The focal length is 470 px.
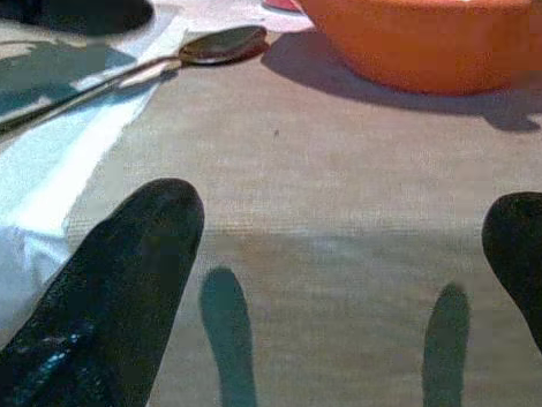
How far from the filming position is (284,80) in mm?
246

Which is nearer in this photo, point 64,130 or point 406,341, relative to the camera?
point 406,341

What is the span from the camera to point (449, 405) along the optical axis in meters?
0.197

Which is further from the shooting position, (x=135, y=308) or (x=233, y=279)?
(x=233, y=279)

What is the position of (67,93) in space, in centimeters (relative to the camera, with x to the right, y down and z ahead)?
(-10.0, -5.4, 23.5)

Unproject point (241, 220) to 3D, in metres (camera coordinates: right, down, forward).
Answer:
(-0.009, 0.005, 0.147)

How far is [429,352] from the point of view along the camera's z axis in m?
0.173

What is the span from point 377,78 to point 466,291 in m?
0.119

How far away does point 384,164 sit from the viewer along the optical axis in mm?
172

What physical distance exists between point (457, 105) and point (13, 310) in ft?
0.654

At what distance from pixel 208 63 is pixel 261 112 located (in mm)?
77

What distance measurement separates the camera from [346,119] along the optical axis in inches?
8.05

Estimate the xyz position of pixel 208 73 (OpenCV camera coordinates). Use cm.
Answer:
(-3.5, -7.2, 25.7)

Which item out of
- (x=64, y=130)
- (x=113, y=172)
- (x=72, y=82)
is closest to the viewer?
(x=113, y=172)

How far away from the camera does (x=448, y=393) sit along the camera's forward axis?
0.628 ft

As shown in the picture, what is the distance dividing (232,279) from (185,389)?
72 mm

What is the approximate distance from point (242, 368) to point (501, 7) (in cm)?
16.3

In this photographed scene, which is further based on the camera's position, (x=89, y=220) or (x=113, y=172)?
(x=113, y=172)

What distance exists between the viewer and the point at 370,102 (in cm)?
21.9

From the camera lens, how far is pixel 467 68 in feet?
0.636

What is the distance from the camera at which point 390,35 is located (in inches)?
6.97

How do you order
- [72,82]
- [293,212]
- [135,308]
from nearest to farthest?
1. [135,308]
2. [293,212]
3. [72,82]
